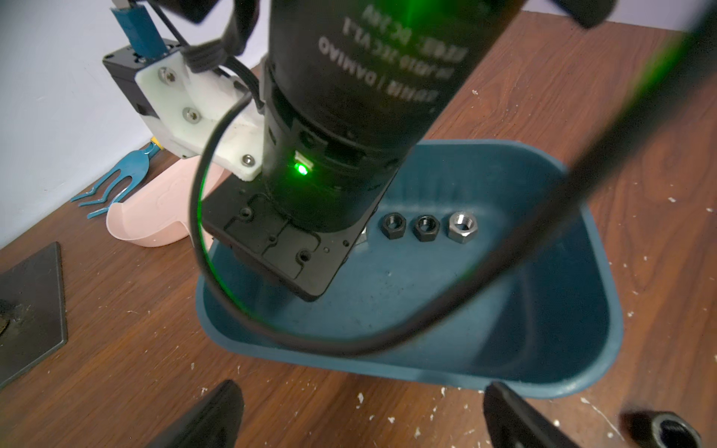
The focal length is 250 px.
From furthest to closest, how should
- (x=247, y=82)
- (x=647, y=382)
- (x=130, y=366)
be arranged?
(x=130, y=366)
(x=647, y=382)
(x=247, y=82)

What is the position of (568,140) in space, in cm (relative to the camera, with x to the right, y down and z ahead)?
(22.8, -10.6, 27.4)

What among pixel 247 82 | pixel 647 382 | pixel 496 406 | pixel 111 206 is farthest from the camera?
pixel 111 206

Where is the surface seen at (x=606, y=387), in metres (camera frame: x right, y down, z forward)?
(0.164, 0.088, 0.165)

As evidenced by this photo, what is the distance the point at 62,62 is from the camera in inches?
12.48

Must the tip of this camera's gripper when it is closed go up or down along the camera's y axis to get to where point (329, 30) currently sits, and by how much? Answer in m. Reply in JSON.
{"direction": "up", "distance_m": 0.092}

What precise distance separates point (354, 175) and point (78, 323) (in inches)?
13.09

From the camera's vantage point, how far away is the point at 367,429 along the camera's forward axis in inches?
6.77

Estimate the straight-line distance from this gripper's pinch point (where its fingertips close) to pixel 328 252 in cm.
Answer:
5.6

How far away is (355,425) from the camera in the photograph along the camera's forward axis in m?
0.174

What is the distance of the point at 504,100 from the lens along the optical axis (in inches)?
12.65

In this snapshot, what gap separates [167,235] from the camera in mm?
265

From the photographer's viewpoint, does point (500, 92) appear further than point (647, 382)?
Yes

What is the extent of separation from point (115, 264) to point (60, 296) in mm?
54

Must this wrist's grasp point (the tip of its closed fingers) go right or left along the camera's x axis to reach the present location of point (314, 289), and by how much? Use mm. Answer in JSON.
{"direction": "left", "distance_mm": 20}

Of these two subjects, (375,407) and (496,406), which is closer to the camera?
(496,406)

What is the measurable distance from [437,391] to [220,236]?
16.7cm

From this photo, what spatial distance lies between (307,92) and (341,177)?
0.086ft

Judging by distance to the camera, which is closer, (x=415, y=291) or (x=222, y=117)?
(x=222, y=117)

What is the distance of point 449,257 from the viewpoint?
0.728 ft

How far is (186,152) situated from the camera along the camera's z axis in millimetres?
145

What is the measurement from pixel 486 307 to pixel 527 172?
0.101 meters

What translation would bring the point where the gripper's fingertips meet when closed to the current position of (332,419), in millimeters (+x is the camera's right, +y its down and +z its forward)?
(-19, 65, 82)

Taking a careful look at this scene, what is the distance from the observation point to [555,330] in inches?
6.13

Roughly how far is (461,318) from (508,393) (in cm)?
11.9

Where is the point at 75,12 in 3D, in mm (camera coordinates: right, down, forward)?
(-345, -264, 308)

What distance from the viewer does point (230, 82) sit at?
0.118 m
